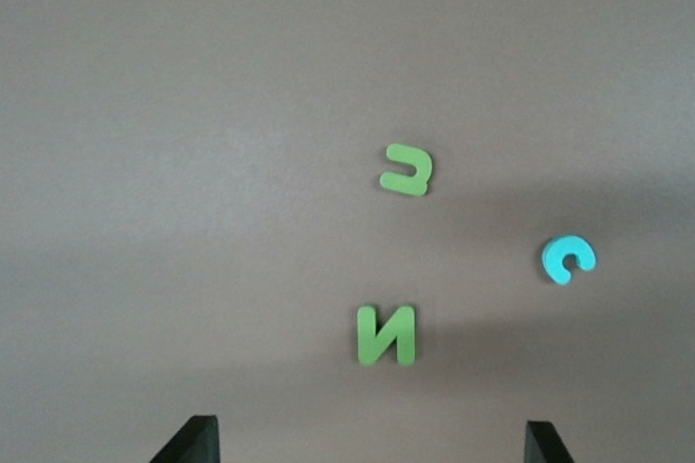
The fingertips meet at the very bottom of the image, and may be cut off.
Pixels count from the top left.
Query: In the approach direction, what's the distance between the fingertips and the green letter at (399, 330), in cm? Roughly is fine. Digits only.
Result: 11
